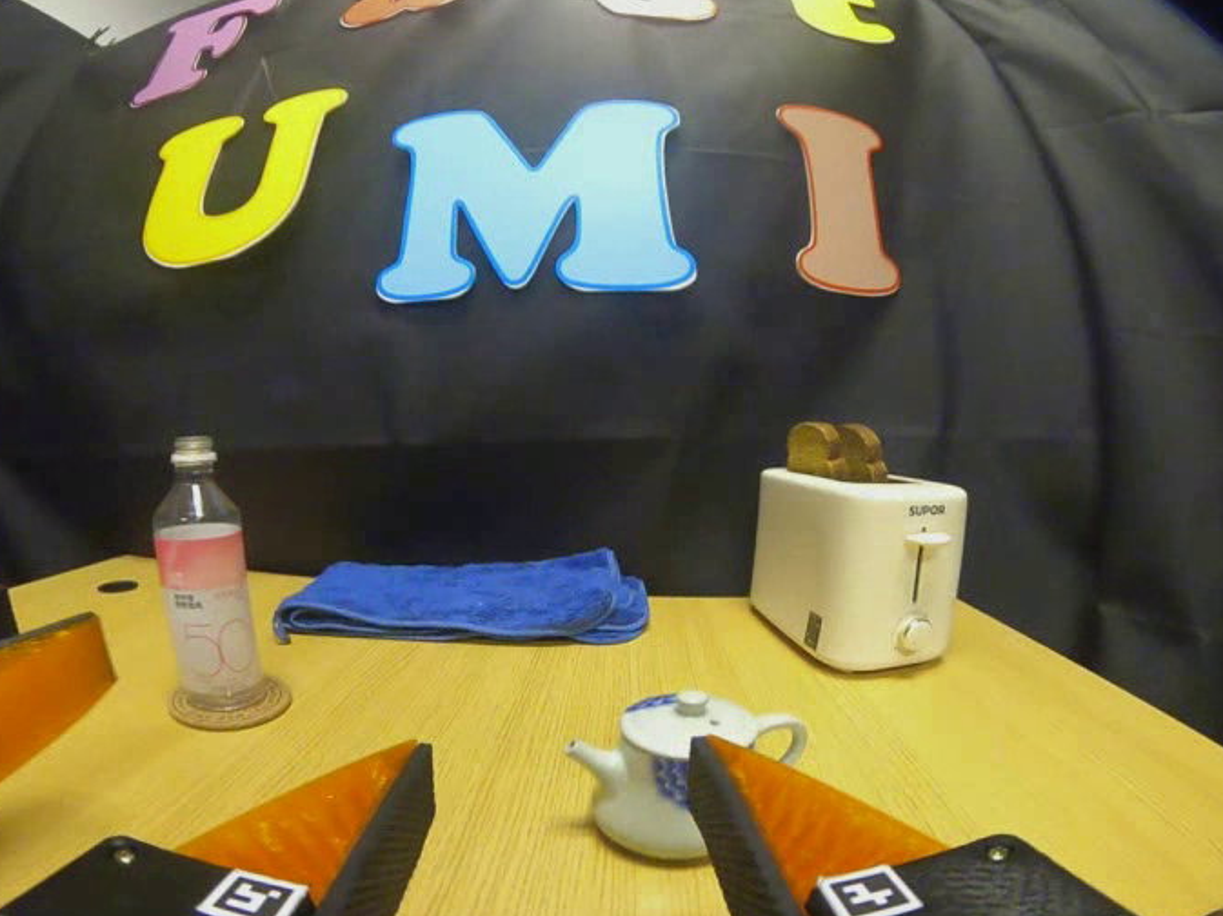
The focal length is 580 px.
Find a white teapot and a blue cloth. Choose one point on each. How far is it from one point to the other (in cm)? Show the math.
White teapot: at (638, 802), depth ≈ 20.6 cm
Blue cloth: at (549, 598), depth ≈ 53.9 cm
Gap across the image ≈ 5.4 cm
Depth gap = 53.9 - 20.6 = 33.3 cm
Total distance = √(gap across the image² + depth gap²) = √(5.4² + 33.3²) = 33.7 cm
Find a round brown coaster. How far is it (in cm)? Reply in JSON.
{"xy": [268, 707], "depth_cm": 33.4}
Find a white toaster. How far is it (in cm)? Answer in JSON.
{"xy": [856, 538], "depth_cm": 38.4}
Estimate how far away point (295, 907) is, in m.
0.060
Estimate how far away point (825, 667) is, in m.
0.419
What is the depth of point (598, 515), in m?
0.633
